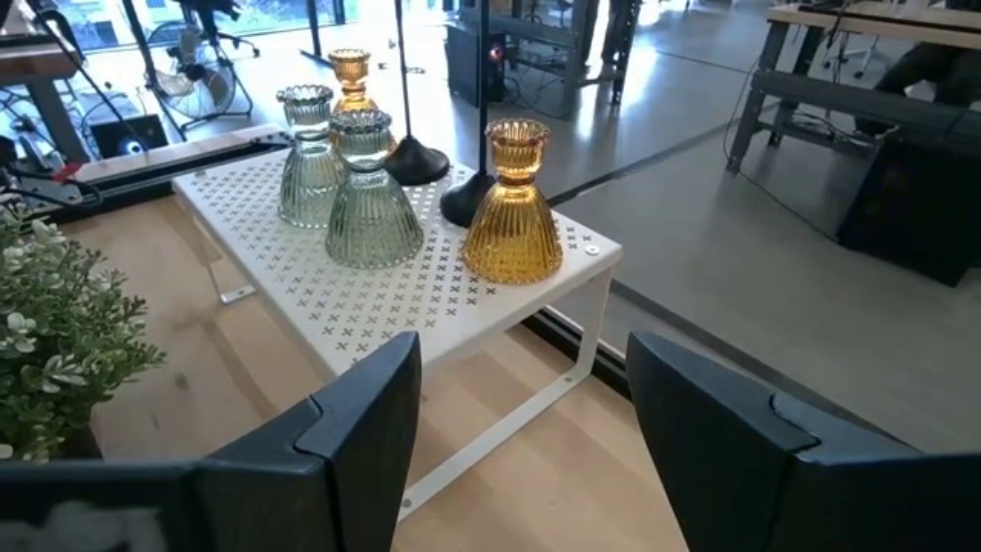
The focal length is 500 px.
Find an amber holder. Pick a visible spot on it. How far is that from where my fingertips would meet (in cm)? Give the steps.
Where the fingertips would meet: pixel (534, 358), depth ≈ 10.9 cm
Amber holder: pixel (514, 207), depth ≈ 32.0 cm
Ahead = object depth - fingertip depth = 32.0 - 10.9 = 21.1 cm
Right of the fingertips ≈ 0.8 cm
Down from the fingertips ≈ -6.0 cm
Straight-line distance = sqrt(ahead^2 + right^2 + down^2) = sqrt(21.1^2 + 0.8^2 + (-6.0)^2) = 22.0 cm
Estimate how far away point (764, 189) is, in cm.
274.4
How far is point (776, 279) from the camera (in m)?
2.086
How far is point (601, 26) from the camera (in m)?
3.653
